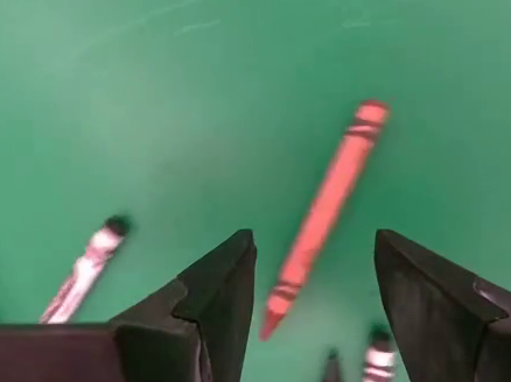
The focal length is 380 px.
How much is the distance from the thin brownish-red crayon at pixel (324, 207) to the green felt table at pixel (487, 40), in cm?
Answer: 8.8 cm.
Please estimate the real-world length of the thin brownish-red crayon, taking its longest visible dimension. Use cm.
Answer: 10.4 cm.
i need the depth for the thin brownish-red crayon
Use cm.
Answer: 14.0 cm.
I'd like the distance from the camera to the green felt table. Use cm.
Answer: 14.1 cm.
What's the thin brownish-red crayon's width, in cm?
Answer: 1.1 cm.
